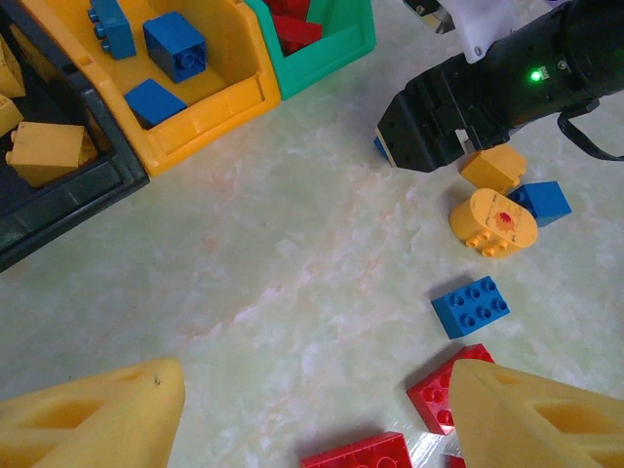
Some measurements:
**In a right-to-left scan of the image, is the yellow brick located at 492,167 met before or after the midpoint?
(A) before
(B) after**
(A) before

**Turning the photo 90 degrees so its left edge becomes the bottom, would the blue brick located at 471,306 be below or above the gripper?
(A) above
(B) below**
(A) above

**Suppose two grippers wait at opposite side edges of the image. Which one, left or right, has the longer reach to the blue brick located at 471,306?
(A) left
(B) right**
(A) left

